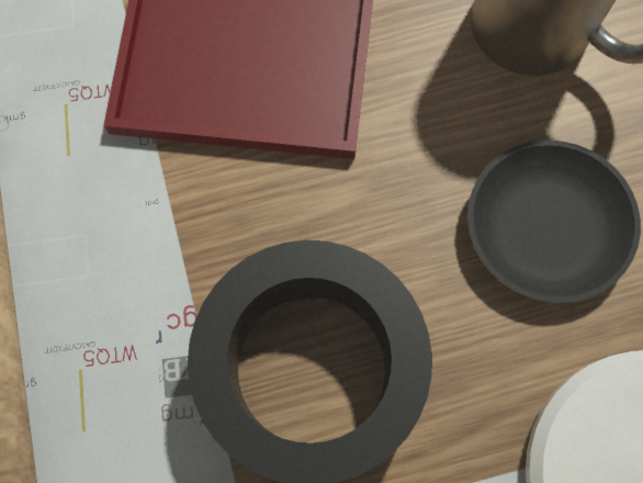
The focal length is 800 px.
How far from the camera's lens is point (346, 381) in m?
0.415

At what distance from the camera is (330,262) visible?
382 mm

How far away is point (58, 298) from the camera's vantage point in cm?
42.8

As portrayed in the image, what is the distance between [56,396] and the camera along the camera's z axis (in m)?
0.414

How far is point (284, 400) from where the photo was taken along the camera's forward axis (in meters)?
0.412

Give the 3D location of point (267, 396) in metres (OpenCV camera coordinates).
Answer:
(-0.028, 0.080, 0.413)

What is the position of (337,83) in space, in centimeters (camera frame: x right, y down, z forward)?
(0.9, -8.9, 45.5)

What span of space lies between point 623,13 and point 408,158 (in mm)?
151

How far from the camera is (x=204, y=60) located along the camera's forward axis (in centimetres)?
46.0

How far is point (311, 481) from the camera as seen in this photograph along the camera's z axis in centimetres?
35.6

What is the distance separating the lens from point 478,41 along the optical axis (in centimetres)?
46.0

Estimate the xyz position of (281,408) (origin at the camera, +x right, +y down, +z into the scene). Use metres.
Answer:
(-0.021, 0.086, 0.411)

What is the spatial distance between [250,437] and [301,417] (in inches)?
2.11

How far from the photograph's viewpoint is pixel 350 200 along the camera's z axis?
440 millimetres

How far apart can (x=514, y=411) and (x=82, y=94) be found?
29.4 cm
